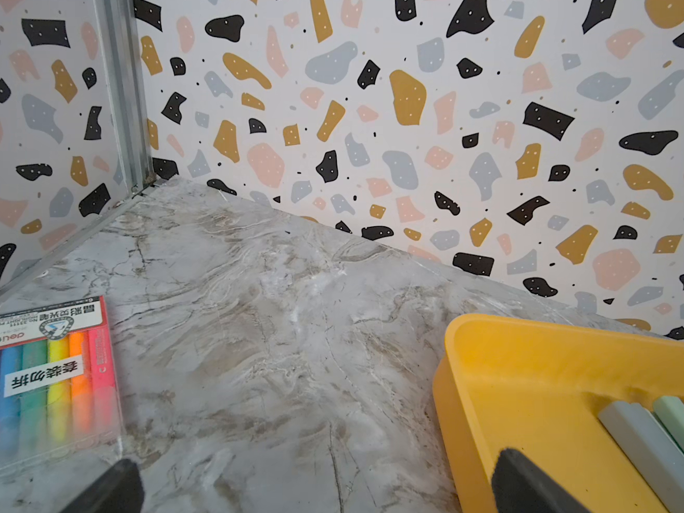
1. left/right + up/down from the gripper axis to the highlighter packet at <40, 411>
19.2 centimetres to the left, then 10.6 centimetres down
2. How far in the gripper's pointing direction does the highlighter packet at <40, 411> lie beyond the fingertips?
12.0 centimetres
